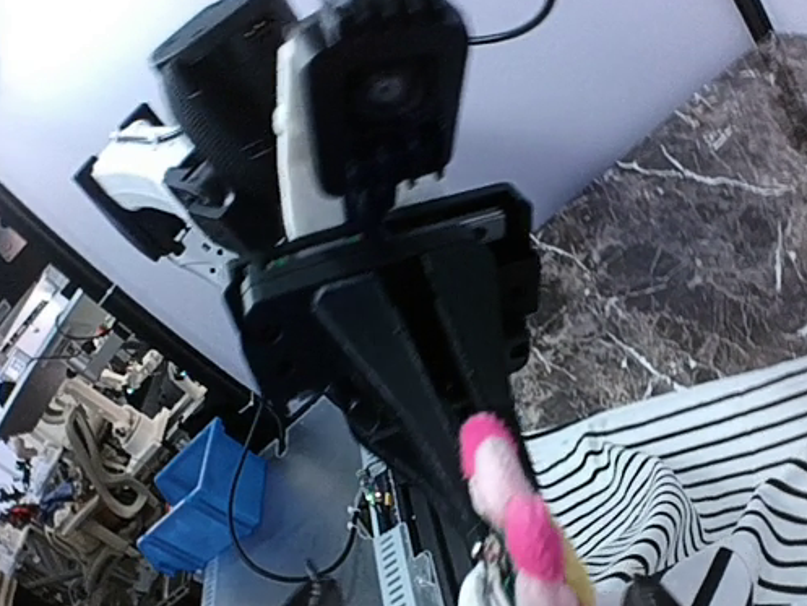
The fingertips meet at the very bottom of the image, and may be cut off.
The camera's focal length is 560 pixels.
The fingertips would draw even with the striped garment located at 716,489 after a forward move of 21.5 centimeters.
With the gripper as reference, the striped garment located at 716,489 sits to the right.
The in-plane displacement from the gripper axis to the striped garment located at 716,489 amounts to 16.6 centimeters right and 17.9 centimeters down.
